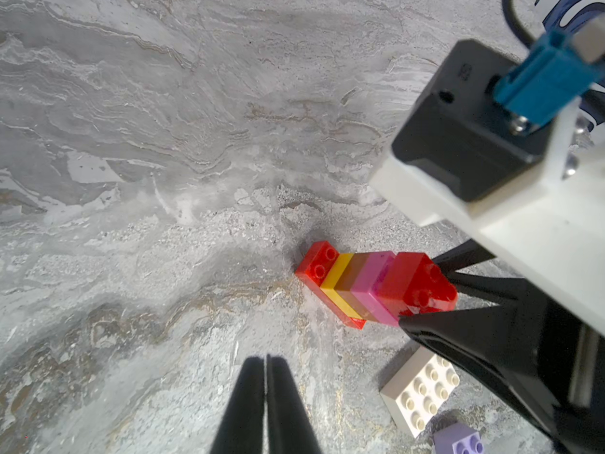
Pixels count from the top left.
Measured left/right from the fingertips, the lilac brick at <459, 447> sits 15.6 cm right.
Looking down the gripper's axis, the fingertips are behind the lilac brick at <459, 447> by 8.4 cm.
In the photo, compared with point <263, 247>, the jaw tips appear lower.
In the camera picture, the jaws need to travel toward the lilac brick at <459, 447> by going down.
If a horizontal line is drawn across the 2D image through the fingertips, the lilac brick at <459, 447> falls below it.
